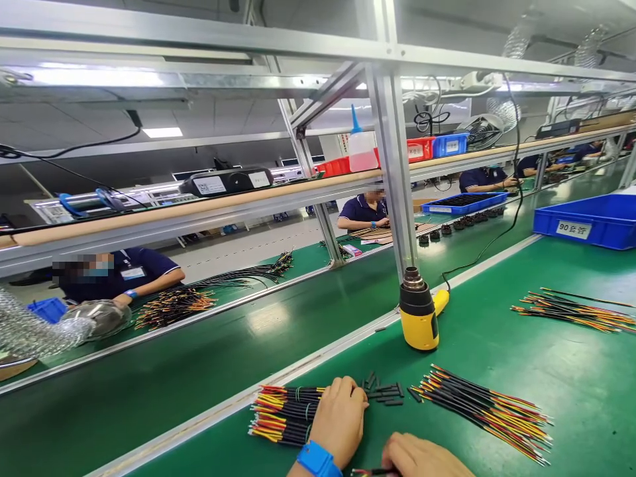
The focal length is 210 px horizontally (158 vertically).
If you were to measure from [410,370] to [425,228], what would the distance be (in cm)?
106.3

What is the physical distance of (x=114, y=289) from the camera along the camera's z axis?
134.4 centimetres

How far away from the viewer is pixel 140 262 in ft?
4.03

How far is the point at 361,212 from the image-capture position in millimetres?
1421

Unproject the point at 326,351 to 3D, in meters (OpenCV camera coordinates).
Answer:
(0.023, 0.371, 0.518)

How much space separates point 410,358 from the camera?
1.449 ft

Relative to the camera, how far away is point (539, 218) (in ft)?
2.85

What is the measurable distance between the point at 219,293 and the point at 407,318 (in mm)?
829

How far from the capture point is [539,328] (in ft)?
1.42

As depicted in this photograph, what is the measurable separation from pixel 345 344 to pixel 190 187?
22.30 inches

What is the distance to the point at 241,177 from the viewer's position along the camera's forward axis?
0.35 metres

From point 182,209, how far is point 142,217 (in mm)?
46

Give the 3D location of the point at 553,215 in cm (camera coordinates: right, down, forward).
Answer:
(100.8, -13.0, 82.0)

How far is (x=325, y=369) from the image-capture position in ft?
1.52

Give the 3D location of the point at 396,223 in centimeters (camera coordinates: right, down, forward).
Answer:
(18.1, -4.5, 47.2)

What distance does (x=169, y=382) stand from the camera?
2.543 ft

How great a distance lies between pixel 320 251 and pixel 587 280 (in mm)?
1127
